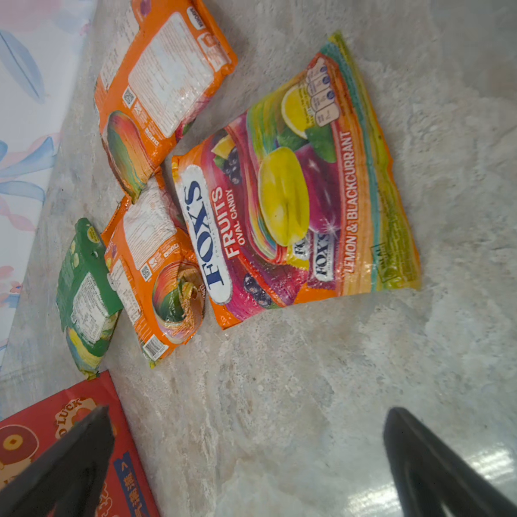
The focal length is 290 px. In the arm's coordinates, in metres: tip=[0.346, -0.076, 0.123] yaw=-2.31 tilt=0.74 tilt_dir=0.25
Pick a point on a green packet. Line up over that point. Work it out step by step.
Green packet: at (85, 291)
Spot straight below the gripper: (353, 330)
Offset right in the picture ~ -0.290 m
Offset up in the picture ~ -0.004 m
Picture right, in the arm's axes = (cos(yaw), sin(yaw)) = (cos(-2.31), sin(-2.31)) = (-0.674, -0.739)
Picture up, in the arm's axes = (-sin(yaw), cos(yaw)) = (0.739, -0.674)
Move = offset right * picture right + offset up * picture up = -0.290 * (-0.674, -0.739) + (-0.004) * (0.739, -0.674) = (0.193, 0.217) m
Goal = tip + move = (0.346, -0.076) + (0.193, 0.217) = (0.539, 0.141) m
Distance to move = sqrt(0.193**2 + 0.217**2) = 0.290 m
Lined up already (within 0.02 m)? 0.290 >= 0.02, so no
